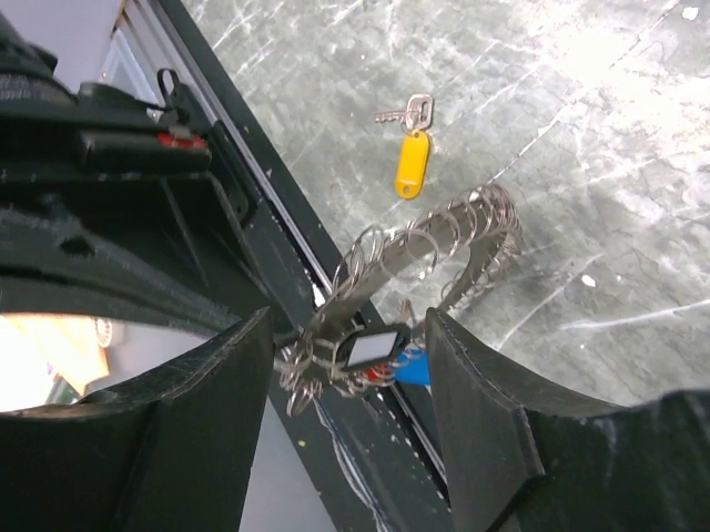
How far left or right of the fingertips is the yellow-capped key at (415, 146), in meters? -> 0.041m to the right.
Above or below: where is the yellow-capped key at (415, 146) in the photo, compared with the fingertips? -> Above.
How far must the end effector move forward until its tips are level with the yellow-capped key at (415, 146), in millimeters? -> About 181mm.
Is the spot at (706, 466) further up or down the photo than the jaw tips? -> Down.
